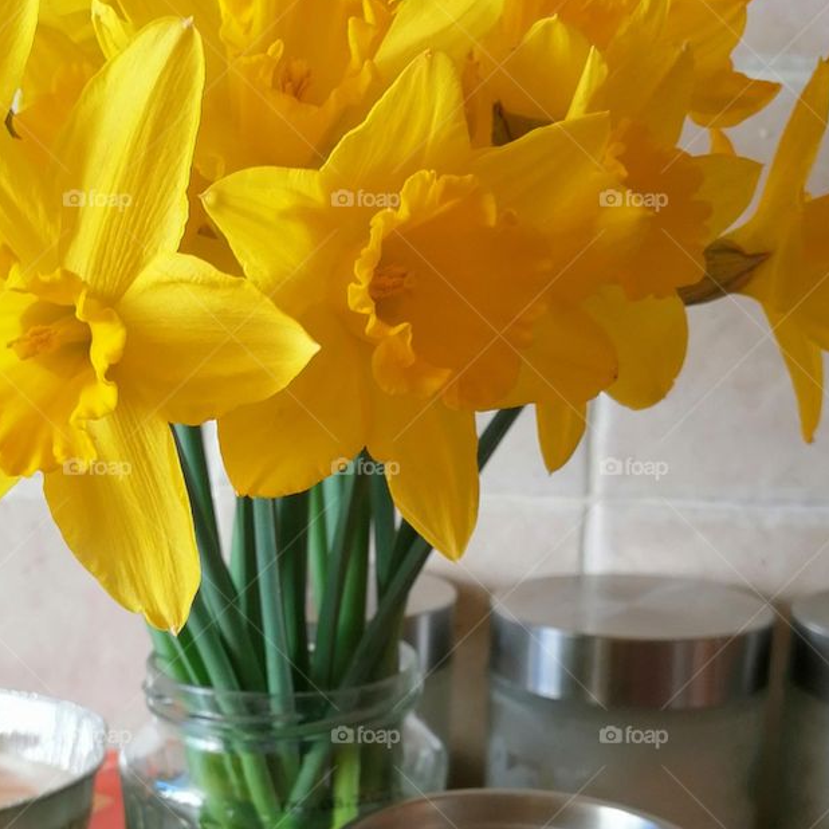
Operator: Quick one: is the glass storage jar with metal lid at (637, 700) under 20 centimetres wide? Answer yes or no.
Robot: yes
